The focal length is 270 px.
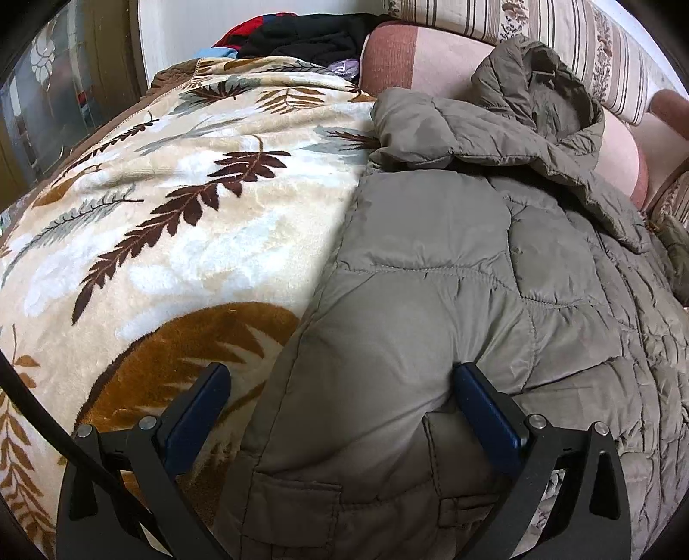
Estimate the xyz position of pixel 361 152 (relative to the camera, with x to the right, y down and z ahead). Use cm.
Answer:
(1.8, -13.0, 23.3)

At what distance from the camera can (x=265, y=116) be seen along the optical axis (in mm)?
284

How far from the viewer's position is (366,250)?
0.397 feet

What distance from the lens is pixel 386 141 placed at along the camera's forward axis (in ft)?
0.563

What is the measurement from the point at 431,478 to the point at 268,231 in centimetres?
15.4

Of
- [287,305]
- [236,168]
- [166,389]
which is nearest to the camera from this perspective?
[166,389]

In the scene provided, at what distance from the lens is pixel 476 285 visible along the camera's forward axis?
0.111 meters

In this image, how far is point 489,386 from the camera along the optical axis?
79mm

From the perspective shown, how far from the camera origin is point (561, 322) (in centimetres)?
9.9

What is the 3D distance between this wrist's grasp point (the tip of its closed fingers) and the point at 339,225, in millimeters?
84

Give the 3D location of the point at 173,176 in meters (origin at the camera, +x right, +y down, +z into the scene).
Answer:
(-0.145, -0.095, 0.179)

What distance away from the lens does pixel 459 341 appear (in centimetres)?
9.7

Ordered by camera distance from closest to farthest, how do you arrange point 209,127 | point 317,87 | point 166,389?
point 166,389 < point 209,127 < point 317,87

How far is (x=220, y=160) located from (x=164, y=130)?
22.3cm

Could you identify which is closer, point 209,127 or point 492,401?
point 492,401

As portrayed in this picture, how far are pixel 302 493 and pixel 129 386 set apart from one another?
9.3cm

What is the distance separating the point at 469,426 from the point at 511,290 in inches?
2.68

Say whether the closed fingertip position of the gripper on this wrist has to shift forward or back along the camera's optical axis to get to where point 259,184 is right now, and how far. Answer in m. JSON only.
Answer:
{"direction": "forward", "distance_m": 0.050}

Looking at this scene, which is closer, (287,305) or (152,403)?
(152,403)

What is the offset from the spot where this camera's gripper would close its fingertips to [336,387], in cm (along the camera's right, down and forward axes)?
(-0.2, 0.0, -4.3)

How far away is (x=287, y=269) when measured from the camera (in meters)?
0.144

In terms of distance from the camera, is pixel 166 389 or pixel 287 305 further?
pixel 287 305

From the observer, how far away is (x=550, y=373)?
84 millimetres

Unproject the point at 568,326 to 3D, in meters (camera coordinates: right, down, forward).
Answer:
(0.114, 0.020, 0.097)

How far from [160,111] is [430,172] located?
49.2cm

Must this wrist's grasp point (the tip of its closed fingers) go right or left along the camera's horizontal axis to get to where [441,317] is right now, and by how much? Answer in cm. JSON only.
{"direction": "right", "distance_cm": 3.9}
